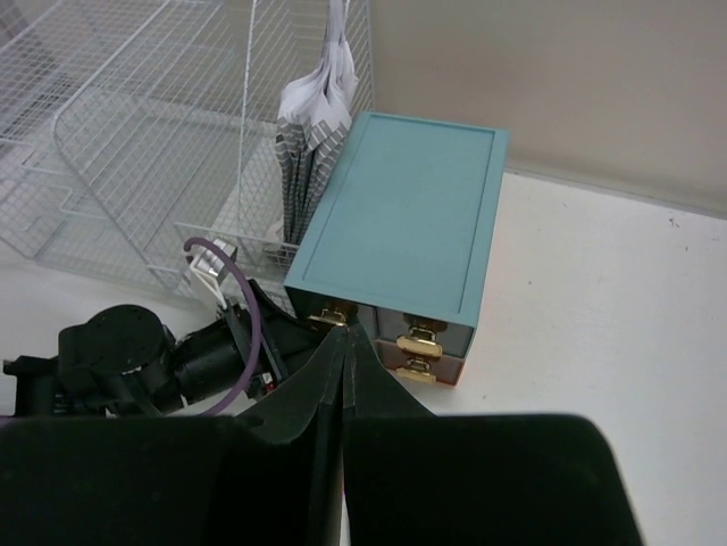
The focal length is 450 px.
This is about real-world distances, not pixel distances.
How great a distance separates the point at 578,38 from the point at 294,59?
35.5cm

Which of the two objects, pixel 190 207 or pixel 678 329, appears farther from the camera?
pixel 190 207

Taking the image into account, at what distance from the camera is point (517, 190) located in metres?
0.611

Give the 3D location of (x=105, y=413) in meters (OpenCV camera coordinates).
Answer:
(-0.201, 0.105, 0.342)

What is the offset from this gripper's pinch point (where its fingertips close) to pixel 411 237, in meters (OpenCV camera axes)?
(0.046, -0.054, 0.248)

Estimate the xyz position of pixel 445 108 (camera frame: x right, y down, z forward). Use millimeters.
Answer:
(111, -233, 622)

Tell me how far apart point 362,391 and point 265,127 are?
693mm

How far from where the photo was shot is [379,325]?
39.3cm

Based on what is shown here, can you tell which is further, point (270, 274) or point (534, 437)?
point (270, 274)

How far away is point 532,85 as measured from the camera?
21.59 inches

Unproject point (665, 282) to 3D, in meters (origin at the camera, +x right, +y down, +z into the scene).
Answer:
(0.350, 0.007, 0.520)

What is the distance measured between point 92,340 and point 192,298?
0.233 metres

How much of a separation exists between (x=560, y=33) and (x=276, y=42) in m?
0.353

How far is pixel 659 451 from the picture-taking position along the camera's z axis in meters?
0.424

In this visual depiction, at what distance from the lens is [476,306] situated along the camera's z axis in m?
0.354

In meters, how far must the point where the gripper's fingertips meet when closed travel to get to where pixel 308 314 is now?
0.267

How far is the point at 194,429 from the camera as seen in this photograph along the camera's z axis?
3.3 cm

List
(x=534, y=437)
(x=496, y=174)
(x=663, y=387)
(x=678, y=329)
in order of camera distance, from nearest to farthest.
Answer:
(x=534, y=437) < (x=496, y=174) < (x=663, y=387) < (x=678, y=329)

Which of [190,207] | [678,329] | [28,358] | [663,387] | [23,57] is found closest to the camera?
[28,358]

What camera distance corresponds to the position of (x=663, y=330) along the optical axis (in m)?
0.488

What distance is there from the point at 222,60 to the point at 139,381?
51.7 centimetres

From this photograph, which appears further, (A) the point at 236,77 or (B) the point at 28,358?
(A) the point at 236,77

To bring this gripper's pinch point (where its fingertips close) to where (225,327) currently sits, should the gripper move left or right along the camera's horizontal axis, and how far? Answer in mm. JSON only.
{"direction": "left", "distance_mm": 115}

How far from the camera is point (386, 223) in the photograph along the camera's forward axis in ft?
1.337

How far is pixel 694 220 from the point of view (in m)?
0.566

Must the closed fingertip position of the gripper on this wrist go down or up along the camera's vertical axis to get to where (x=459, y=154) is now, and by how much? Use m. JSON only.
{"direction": "up", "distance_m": 0.141}

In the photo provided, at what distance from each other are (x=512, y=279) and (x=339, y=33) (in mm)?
328
